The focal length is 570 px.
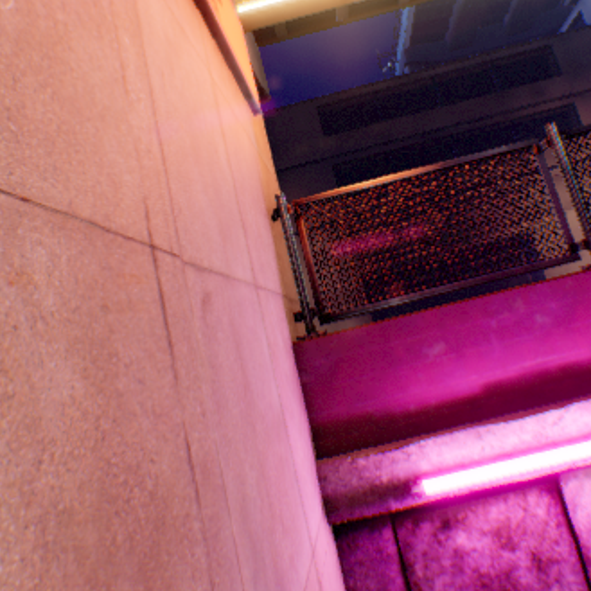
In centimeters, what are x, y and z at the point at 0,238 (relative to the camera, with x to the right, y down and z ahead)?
(-53, -11, 105)

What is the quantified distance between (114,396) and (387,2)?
16170 millimetres

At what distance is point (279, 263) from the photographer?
5153 millimetres

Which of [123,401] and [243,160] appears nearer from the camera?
[123,401]

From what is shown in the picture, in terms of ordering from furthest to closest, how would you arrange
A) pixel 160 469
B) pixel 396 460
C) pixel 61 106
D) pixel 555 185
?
pixel 555 185 → pixel 396 460 → pixel 160 469 → pixel 61 106

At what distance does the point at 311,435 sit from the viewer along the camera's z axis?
15.2ft

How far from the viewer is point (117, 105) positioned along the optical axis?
70.6 inches

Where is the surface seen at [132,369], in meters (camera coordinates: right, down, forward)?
(-0.41, 0.17, 1.52)

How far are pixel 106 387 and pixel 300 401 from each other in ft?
10.4

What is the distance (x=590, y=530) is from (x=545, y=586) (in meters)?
0.49

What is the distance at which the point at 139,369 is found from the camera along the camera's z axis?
1571mm

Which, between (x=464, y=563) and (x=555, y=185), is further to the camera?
(x=555, y=185)

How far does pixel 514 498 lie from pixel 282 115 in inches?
939

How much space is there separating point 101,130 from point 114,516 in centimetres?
99

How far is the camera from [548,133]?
4.90m

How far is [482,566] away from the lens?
4.41m

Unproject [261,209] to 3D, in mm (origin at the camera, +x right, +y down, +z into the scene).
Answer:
(-288, -759, 4790)

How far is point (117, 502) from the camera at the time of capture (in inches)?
52.2

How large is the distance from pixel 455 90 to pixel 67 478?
28184 mm

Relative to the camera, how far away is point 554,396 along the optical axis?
4.45 metres

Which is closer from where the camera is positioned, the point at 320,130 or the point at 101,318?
the point at 101,318

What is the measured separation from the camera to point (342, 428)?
462 cm

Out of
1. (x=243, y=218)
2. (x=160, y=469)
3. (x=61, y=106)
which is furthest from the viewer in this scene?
(x=243, y=218)
